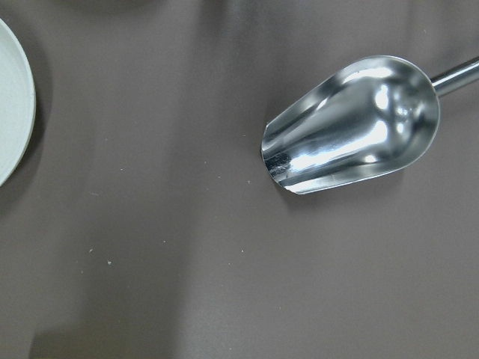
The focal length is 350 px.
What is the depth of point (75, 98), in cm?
30.8
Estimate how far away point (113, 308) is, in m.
0.301
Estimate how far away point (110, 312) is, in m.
0.301
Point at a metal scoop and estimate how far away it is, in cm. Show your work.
Location: (361, 126)
Endpoints: (357, 61), (389, 172)
Apparent size = sqrt((389 - 357)**2 + (172 - 61)**2) = 116 px
Real size ~ 9.6 cm
Depth = focal length * real size / apparent size = 350 * 9.6 / 116 = 29.0 cm
